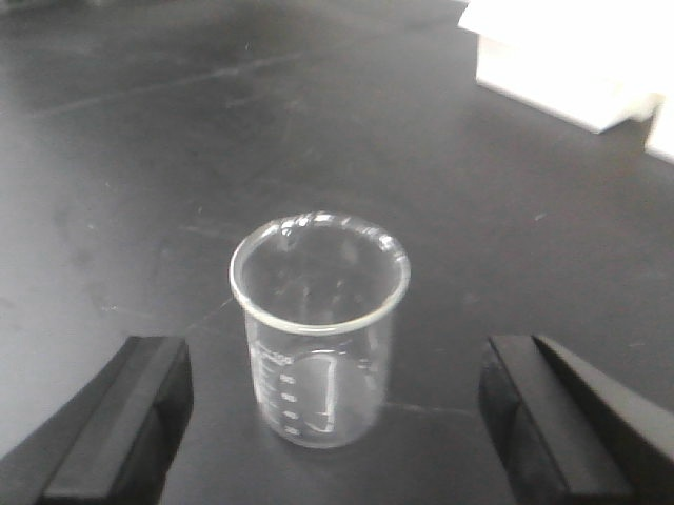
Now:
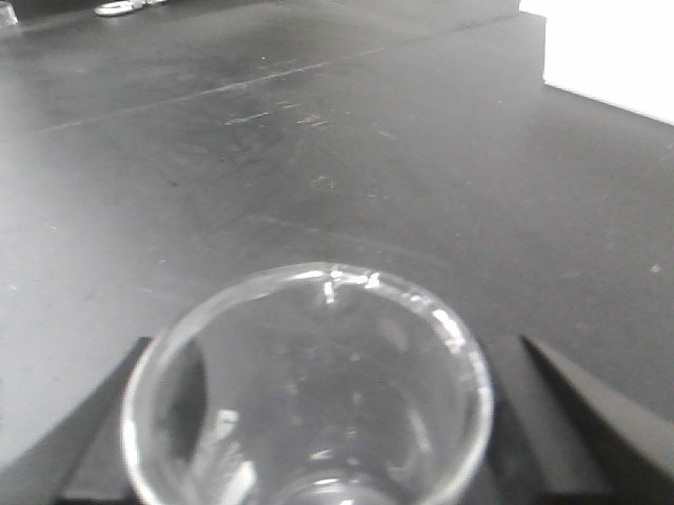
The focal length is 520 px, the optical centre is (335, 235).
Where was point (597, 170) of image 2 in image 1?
[509, 151]
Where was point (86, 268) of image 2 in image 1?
[143, 213]
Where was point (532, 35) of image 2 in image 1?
[469, 41]
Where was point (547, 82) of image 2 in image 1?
[478, 83]
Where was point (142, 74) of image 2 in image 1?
[142, 57]
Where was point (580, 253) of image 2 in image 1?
[491, 206]
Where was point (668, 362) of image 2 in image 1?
[536, 269]
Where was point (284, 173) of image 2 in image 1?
[280, 147]
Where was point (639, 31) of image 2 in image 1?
[545, 47]
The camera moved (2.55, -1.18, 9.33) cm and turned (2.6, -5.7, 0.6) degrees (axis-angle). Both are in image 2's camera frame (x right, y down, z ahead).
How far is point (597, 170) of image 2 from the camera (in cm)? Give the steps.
Same point in image 1: (509, 151)
Lens distortion: small
Without the rotation = (509, 151) rotated by (-2.6, 5.7, -0.6) degrees = (567, 170)
Disparity in x = 567 - 597 = -30 px
Pixels from centre = 567 - 335 = 232 px
Depth = (focal length * move right - pixels from centre * move ahead) / disparity = (520 * 2.55 - 232 * 9.33) / (-30) = (1326 - 2164.56) / (-30) = -838.56 / (-30) = 28.0 cm
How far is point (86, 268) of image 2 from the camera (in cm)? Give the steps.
Same point in image 1: (143, 213)
Lens distortion: small
Without the rotation = (143, 213) rotated by (-2.6, 5.7, -0.6) degrees = (200, 239)
Disparity in x = 200 - 86 = 114 px
Pixels from centre = 200 - 335 = -135 px
Depth = (focal length * move right - pixels from centre * move ahead) / disparity = (520 * 2.55 - (-135) * 9.33) / 114 = (1326 - (-1259.55)) / 114 = 2585.55 / 114 = 22.7 cm
